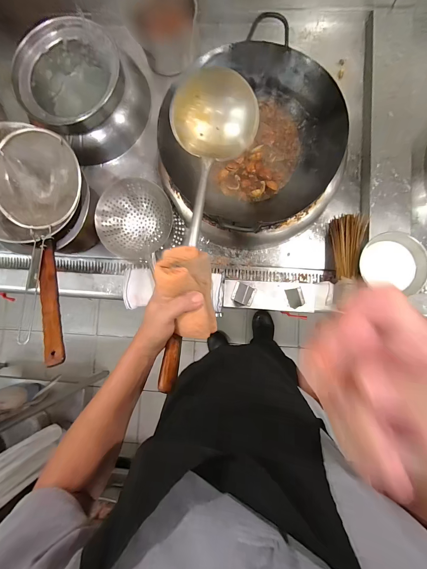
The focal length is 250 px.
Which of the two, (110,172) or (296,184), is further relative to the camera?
(110,172)

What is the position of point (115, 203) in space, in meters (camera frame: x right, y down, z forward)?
(-0.298, -0.244, 0.771)

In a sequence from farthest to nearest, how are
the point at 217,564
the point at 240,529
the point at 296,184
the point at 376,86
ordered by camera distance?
the point at 376,86 → the point at 296,184 → the point at 240,529 → the point at 217,564

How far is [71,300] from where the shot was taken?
1483mm

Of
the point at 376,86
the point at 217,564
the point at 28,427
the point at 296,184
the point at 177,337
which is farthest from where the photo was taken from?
the point at 28,427

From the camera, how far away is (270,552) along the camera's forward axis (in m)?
0.178

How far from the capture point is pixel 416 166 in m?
0.771

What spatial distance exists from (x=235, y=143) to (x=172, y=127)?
11.1cm

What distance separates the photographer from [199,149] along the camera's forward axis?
45.8 centimetres

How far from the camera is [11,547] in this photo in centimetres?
23.0

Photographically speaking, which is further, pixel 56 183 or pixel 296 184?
pixel 56 183

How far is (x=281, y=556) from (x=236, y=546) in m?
0.034

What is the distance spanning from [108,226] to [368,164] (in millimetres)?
805

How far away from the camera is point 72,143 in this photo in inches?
29.81

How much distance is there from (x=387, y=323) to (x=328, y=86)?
0.702 metres

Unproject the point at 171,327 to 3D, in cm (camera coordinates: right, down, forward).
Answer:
(-5.9, 6.1, 35.7)

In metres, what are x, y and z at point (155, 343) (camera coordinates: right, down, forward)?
(-0.083, 0.085, 0.363)

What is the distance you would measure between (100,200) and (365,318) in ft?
2.574

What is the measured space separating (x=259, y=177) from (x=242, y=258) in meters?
0.240

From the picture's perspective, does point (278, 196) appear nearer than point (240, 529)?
No

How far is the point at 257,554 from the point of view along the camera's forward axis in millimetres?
175

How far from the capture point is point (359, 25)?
0.786 metres

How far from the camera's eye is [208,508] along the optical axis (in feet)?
0.682
